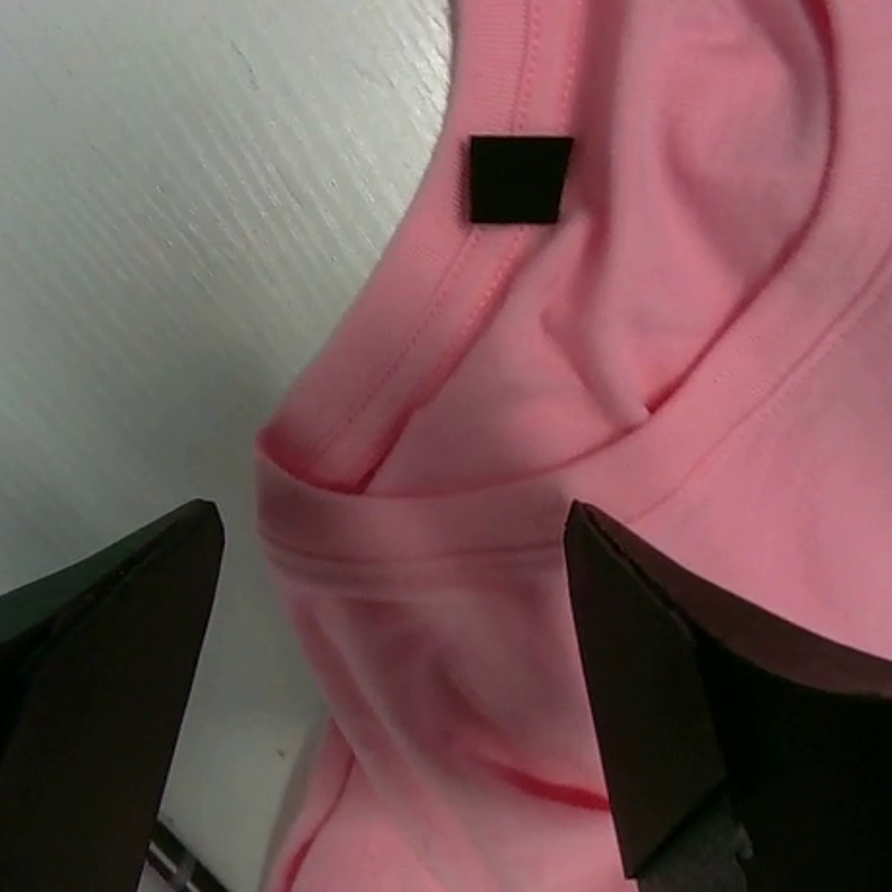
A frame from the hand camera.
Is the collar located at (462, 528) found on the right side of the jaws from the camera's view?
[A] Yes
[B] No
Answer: [A] Yes
